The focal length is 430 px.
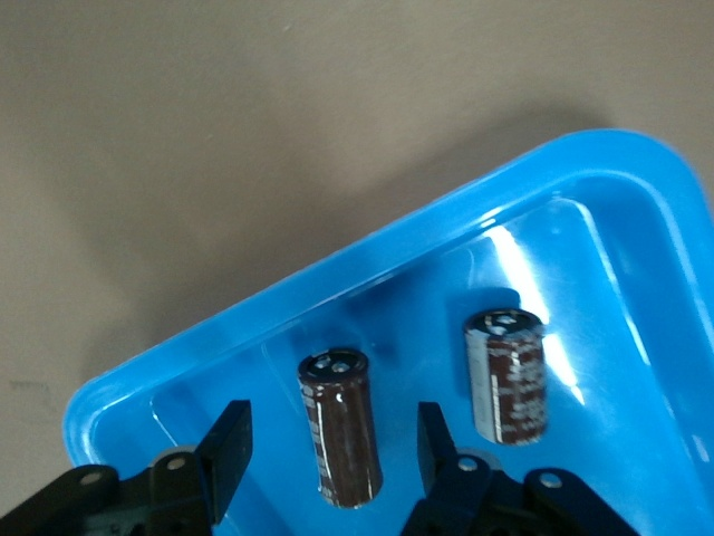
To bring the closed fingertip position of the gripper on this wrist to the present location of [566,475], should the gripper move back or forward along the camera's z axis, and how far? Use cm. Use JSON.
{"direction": "back", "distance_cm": 5.9}

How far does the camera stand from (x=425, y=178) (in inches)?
6.68

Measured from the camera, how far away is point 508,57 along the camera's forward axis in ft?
0.51

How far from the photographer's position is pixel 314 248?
0.595 feet

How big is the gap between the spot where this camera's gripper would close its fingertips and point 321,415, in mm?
9

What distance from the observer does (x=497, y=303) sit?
17.8 centimetres

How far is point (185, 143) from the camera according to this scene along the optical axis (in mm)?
173

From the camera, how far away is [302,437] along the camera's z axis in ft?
0.67

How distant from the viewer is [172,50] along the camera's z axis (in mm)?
164

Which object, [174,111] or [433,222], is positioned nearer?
[433,222]

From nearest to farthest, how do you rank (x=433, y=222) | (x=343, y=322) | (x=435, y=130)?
1. (x=433, y=222)
2. (x=435, y=130)
3. (x=343, y=322)

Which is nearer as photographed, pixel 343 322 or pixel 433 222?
pixel 433 222

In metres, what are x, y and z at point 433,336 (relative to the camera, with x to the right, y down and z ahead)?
(0.031, 0.027, 0.184)

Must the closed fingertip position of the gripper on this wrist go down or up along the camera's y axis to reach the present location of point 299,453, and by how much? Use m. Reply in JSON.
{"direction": "down", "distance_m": 0.025}

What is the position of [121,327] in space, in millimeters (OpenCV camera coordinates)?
(-112, 26, 200)

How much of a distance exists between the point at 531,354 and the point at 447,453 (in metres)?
0.06

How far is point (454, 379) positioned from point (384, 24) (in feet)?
0.47

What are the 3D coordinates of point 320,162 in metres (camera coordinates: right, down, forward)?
(-0.016, -0.044, 0.171)

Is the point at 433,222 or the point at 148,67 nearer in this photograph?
the point at 433,222

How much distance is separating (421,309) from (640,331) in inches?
3.54

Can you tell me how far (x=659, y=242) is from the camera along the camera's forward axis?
143 millimetres

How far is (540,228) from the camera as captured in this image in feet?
0.55

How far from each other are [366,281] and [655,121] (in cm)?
12.2

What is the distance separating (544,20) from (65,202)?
0.669ft

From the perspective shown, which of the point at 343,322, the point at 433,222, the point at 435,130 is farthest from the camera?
the point at 343,322

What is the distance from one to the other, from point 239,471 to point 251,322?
5.0 cm

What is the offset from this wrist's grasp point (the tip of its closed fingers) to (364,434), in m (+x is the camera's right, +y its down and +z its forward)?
(0.012, 0.002, 0.006)
